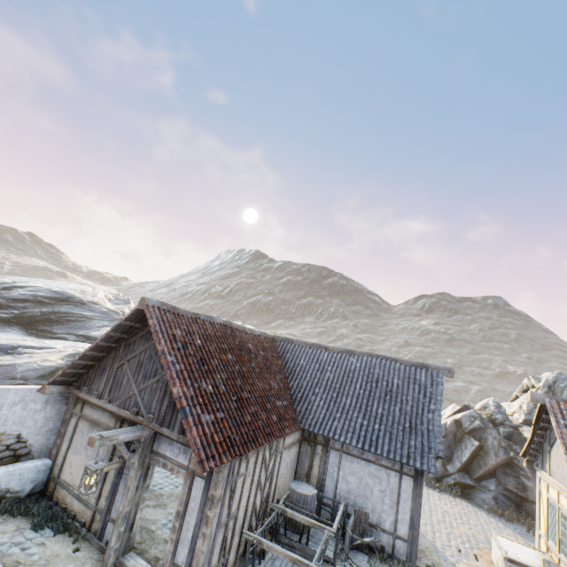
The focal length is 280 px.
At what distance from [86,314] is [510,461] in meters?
28.1

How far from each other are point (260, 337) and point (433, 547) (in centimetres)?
960

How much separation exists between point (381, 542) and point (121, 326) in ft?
33.9

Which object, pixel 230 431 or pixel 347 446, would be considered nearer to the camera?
pixel 230 431

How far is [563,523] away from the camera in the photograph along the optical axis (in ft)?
29.6

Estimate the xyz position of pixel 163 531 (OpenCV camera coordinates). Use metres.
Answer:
(-3.34, 6.89, 7.89)

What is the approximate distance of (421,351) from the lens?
70.9 meters

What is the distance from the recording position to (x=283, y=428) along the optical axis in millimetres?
8930

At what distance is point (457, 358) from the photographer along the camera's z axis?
228 feet

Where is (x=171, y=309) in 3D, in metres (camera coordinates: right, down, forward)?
(-3.20, 0.75, 8.10)

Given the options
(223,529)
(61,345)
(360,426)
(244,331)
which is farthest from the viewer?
(61,345)

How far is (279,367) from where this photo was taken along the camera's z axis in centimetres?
1212

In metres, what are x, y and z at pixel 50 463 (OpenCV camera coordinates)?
(-6.76, 5.22, 8.21)

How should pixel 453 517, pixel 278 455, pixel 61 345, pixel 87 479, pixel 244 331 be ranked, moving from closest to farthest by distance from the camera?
pixel 87 479, pixel 278 455, pixel 244 331, pixel 453 517, pixel 61 345

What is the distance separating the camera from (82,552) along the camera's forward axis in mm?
6652

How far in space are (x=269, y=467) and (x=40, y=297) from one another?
2054 cm

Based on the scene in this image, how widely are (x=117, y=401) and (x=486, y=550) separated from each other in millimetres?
13874

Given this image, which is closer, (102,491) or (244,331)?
(102,491)

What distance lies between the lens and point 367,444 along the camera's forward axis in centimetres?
917

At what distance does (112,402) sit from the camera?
25.2ft

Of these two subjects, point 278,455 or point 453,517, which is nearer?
point 278,455

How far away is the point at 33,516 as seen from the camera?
24.1 ft

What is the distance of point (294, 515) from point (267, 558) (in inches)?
45.2
